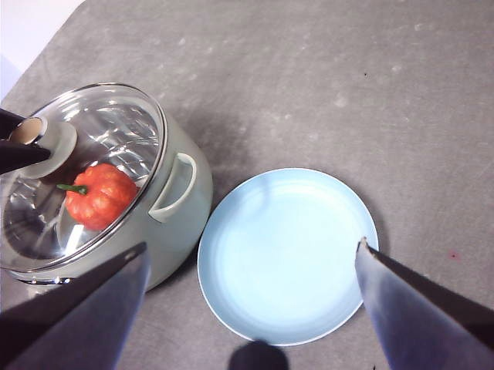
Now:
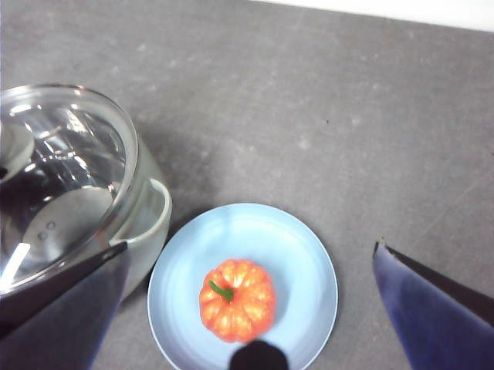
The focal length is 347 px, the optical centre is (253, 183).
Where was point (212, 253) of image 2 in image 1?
[255, 220]
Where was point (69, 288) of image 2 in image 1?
on the gripper
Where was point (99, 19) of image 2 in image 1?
[144, 24]
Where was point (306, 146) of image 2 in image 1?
[343, 103]
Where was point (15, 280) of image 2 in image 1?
[76, 251]
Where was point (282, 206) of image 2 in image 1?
[321, 167]
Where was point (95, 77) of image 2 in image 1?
[144, 77]
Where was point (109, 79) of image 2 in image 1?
[156, 76]
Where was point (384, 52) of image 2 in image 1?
out of view
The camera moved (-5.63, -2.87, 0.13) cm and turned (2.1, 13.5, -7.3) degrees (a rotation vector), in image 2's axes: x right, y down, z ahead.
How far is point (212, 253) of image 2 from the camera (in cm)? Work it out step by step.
In image 1: (255, 220)
Lens distortion: small
Without the rotation = (255, 220) rotated by (-2.1, -13.5, 7.3) degrees = (166, 229)
Disparity in x = 166 - 212 = -46 px
Pixels from centre = 166 - 253 = -87 px
Depth = (focal length * move right - pixels from centre * move ahead) / disparity = (347 * (-5.63) - (-87) * 0.13) / (-46) = (-1953.61 - (-11.31)) / (-46) = -1942.3 / (-46) = 42.2 cm
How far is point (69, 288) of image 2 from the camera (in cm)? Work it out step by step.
In image 1: it moves with the camera, so can't triangulate
Depth by eye ≈ 9.0 cm
